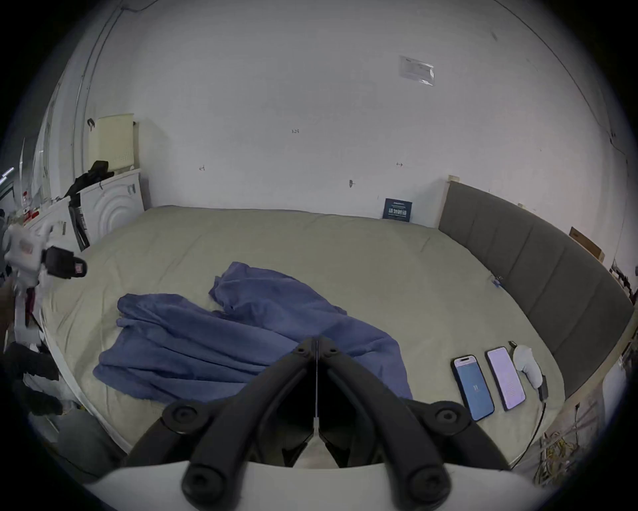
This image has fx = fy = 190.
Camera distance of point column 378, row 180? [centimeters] Looks like 100.8 cm.
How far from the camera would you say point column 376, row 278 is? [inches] Close to 20.7 in.
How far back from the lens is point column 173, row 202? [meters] Point column 173, row 202 sits about 1.132 m away.
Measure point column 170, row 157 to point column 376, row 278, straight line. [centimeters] Roughly 152.9 cm.
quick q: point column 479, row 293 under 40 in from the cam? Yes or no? yes
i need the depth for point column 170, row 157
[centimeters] About 96.6 cm from the camera.
